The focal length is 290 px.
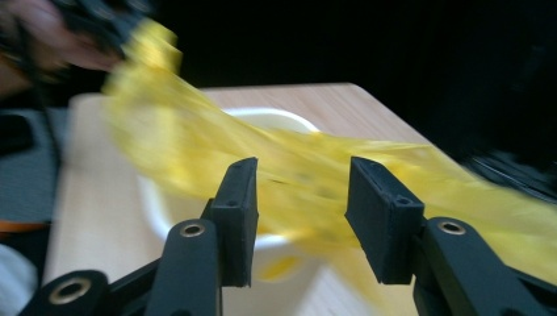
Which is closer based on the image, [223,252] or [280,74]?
[223,252]

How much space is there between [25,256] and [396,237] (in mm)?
415

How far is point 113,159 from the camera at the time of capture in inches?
14.78

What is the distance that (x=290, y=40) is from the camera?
128.8cm

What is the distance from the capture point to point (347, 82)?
1.551 metres

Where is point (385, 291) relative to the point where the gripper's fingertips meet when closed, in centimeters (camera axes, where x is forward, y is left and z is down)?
(18.6, -10.4, 13.4)

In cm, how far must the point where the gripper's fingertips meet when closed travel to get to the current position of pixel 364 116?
51.5

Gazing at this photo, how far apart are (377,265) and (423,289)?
0.044 ft

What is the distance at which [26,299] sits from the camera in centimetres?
28.2

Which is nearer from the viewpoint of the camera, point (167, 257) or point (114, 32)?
point (167, 257)

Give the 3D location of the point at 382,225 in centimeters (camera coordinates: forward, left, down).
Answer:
(7.6, -2.8, 1.8)

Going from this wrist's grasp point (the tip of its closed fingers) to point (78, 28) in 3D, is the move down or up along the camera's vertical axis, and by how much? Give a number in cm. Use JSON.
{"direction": "up", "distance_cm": 8.5}

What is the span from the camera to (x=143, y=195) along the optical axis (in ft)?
1.123

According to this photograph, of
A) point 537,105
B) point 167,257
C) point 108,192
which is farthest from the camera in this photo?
point 537,105

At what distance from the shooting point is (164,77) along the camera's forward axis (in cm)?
17.0

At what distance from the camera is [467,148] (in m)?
1.524

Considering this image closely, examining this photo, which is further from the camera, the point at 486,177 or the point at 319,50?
the point at 486,177

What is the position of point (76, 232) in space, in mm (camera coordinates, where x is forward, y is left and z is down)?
(291, 206, 76)

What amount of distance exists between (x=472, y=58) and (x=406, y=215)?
155.6 cm

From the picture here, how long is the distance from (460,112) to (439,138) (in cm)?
17.5

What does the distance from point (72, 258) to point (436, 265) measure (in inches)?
12.58

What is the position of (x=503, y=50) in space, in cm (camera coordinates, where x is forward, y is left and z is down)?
(121.7, -97.0, -45.9)

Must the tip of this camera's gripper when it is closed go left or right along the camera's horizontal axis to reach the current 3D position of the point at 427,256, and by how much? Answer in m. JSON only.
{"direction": "right", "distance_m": 0.026}

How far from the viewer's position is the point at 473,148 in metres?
1.580

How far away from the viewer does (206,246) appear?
60 mm

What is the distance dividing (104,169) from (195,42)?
2.835 ft

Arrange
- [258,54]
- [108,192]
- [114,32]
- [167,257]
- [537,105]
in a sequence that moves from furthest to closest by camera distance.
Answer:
[537,105] > [258,54] > [108,192] > [114,32] > [167,257]
